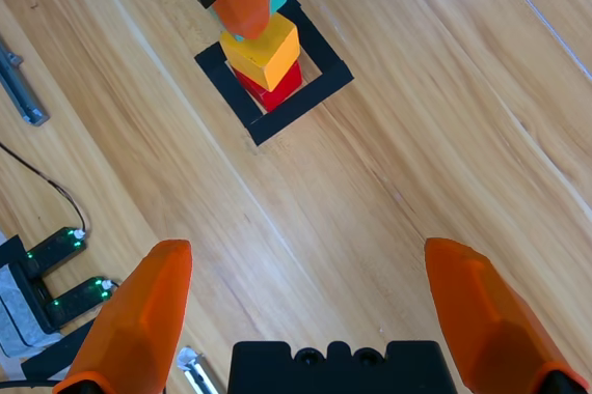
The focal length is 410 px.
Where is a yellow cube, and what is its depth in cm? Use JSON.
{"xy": [264, 58], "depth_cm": 27.5}
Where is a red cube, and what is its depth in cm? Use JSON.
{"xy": [270, 100], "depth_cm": 33.8}
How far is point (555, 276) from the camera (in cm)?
32.6
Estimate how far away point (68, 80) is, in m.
0.375
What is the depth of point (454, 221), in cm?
33.6
